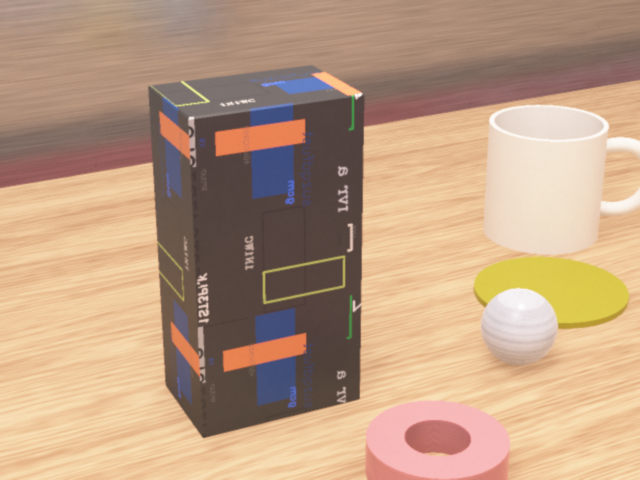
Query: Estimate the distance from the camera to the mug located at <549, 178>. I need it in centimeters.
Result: 80.6 cm.
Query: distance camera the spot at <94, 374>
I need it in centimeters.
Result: 67.8 cm.
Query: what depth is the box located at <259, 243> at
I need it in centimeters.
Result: 59.0 cm.
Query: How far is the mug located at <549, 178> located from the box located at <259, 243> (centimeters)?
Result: 28.5 cm.
